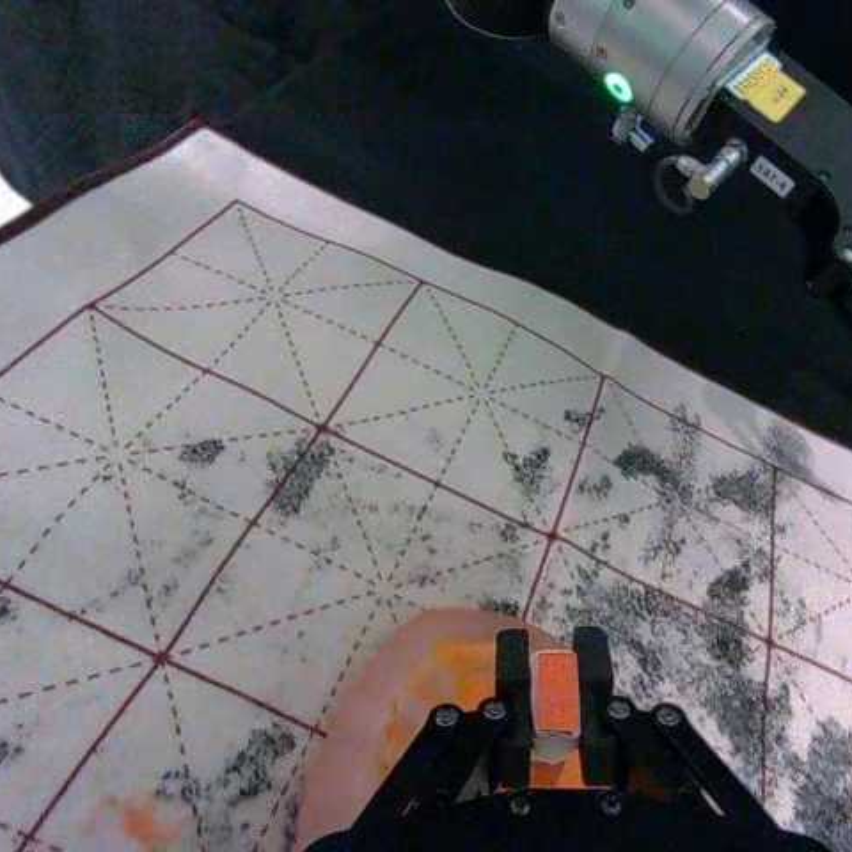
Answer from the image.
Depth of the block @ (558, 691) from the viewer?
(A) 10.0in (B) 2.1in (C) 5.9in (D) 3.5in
C
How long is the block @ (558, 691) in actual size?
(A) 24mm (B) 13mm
A
